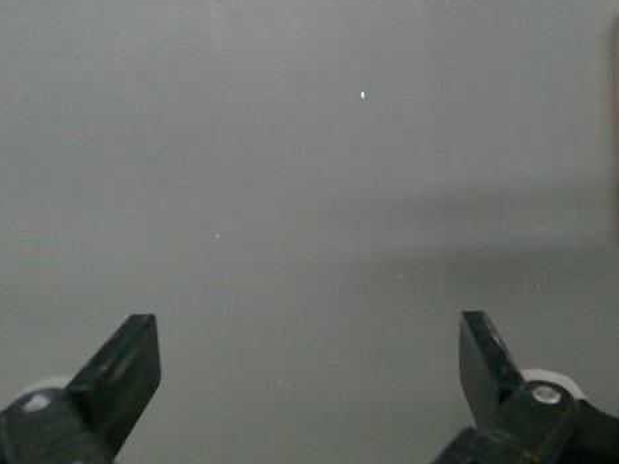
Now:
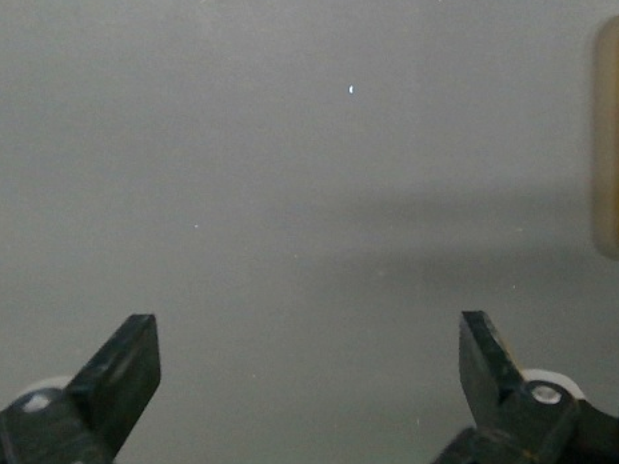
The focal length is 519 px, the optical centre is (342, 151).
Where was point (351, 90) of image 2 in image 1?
[363, 95]
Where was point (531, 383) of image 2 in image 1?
on the gripper
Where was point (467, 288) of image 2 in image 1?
[490, 289]
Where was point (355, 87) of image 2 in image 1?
[367, 92]
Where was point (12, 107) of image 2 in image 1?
[39, 127]
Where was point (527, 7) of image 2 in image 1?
[538, 2]
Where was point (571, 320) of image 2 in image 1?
[600, 319]
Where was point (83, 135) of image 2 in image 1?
[106, 151]
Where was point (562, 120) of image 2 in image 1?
[580, 115]
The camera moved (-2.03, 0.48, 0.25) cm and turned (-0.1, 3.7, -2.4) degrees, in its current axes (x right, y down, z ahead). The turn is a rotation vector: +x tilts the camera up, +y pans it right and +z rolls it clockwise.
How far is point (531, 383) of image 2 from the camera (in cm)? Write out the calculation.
Same point in image 1: it moves with the camera, so can't triangulate
Depth: about 11.5 cm
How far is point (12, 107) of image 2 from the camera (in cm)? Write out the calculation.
Same point in image 1: (39, 127)
Lens distortion: small
Corrected for the turn = (39, 127) rotated by (0.1, -3.7, 2.4) degrees = (-6, 111)
Parallax in x = -6 - 12 = -18 px
Pixels from centre = -6 - 342 = -348 px
Depth = (focal length * move right - pixels from centre * move ahead) / parallax = (519 * (-2.03) - (-348) * 0.25) / (-18) = (-1053.57 - (-87)) / (-18) = -966.57 / (-18) = 53.7 cm
